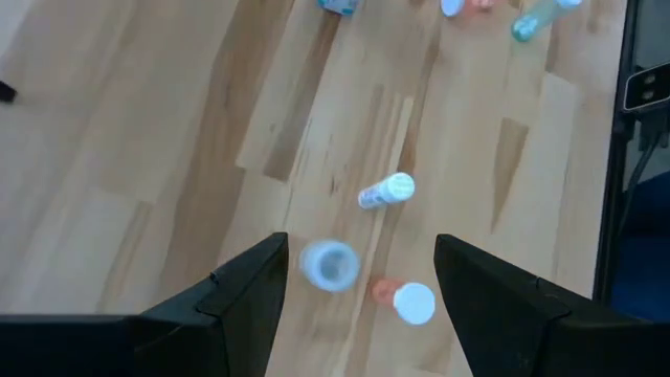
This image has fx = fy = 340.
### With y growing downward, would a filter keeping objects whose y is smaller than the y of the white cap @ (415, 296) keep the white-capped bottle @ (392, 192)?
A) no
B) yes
B)

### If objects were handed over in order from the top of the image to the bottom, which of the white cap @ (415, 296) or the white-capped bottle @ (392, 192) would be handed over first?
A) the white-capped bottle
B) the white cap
A)

